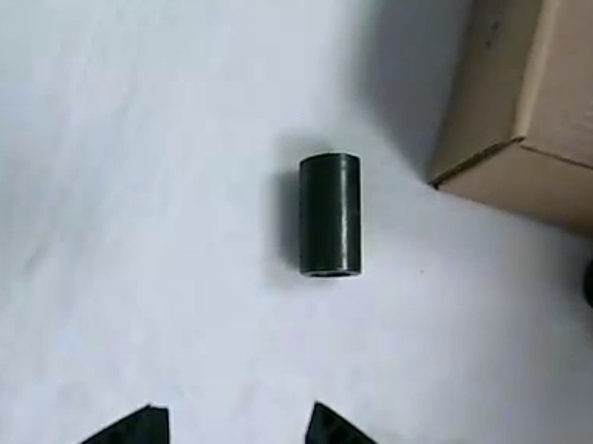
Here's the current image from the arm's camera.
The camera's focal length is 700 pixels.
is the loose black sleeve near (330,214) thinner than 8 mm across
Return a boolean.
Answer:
False
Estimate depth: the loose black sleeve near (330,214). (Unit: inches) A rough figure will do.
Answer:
8 in
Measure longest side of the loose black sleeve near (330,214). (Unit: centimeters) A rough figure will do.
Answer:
4 cm
